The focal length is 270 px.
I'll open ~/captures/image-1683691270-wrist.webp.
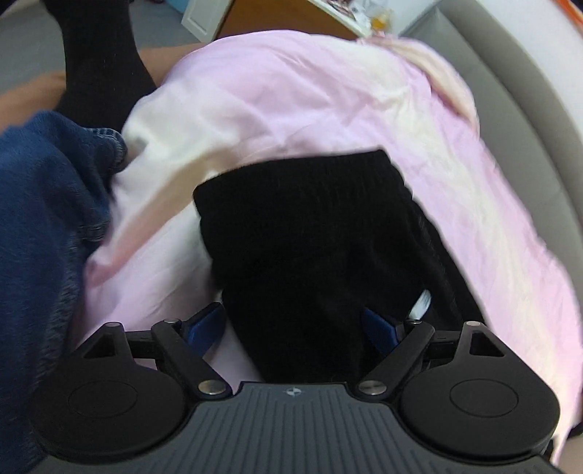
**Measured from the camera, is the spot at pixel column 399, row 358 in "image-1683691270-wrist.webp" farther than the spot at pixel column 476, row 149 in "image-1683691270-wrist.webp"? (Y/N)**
N

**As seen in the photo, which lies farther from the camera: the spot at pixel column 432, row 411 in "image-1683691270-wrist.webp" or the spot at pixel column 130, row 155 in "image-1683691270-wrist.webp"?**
the spot at pixel column 130, row 155 in "image-1683691270-wrist.webp"

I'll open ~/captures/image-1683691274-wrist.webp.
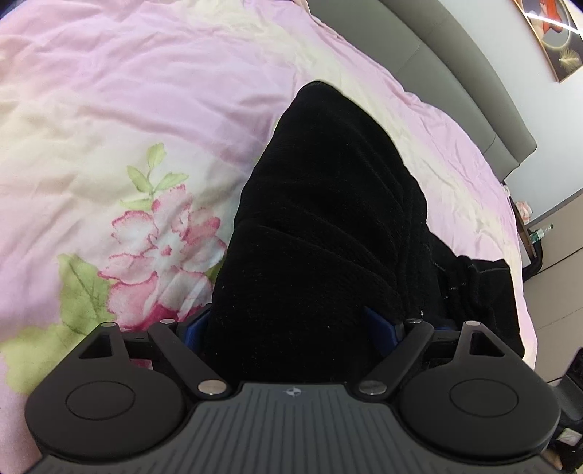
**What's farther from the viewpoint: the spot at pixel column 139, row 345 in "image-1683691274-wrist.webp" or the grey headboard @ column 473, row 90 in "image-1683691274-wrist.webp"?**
the grey headboard @ column 473, row 90 in "image-1683691274-wrist.webp"

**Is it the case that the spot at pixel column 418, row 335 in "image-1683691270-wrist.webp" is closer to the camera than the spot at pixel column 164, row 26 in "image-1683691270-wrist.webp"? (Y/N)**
Y

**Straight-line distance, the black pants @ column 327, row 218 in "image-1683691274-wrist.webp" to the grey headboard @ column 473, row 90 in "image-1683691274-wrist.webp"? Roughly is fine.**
1330 mm

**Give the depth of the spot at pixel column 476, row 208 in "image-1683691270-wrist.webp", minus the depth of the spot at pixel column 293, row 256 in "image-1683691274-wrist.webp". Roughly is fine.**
293 mm

